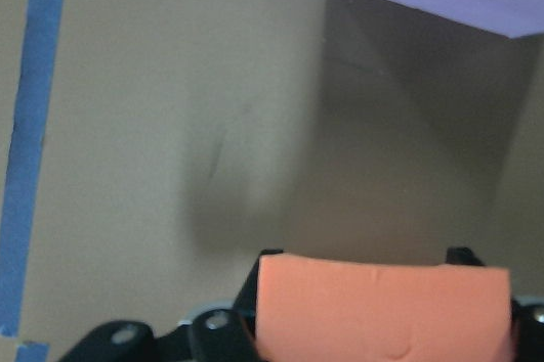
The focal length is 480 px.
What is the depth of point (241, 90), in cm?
15.5
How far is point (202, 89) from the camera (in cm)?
15.4
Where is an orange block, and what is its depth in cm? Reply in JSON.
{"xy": [349, 331], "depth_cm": 11.2}
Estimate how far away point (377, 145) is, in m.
0.159
